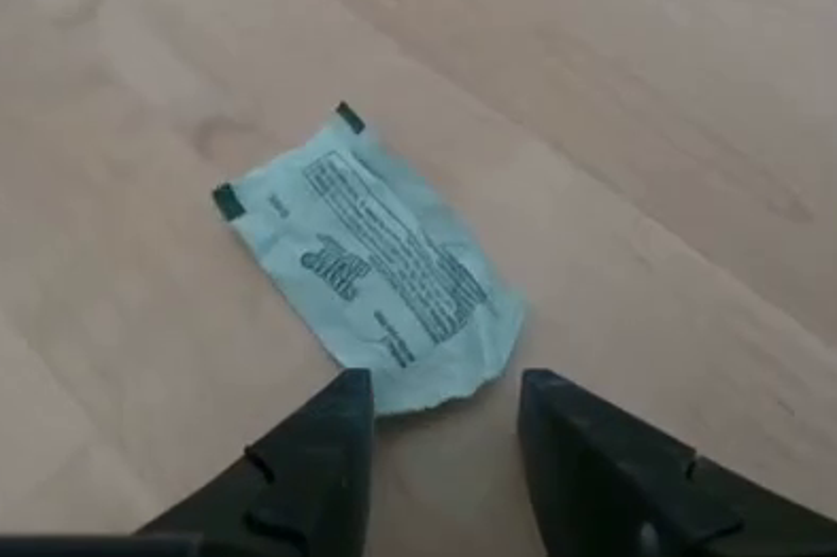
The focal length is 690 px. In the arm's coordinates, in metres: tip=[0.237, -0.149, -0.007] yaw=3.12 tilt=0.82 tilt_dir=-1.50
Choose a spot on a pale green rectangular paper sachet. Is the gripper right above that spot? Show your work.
Pale green rectangular paper sachet: pixel (374, 264)
Going straight down, the gripper lands at: (444, 400)
Gap right in the image ≈ -0.011 m
Gap up in the image ≈ 0.025 m
Image right, in the arm's axes = (cos(yaw), sin(yaw)) = (cos(3.12), sin(3.12)) = (-1.000, 0.022)
Image up, in the arm's axes = (-sin(yaw), cos(yaw)) = (-0.022, -1.000)
Move = gap right × image right + gap up × image up = -0.011 × (-1.000, 0.022) + 0.025 × (-0.022, -1.000) = (0.010, -0.025) m
Goal = tip + move = (0.237, -0.149) + (0.010, -0.025) = (0.247, -0.174) m
Distance to move = √(0.010² + (-0.025)²) = 0.027 m
Lined up (within 0.02 m)? 0.027 ≥ 0.02, so no
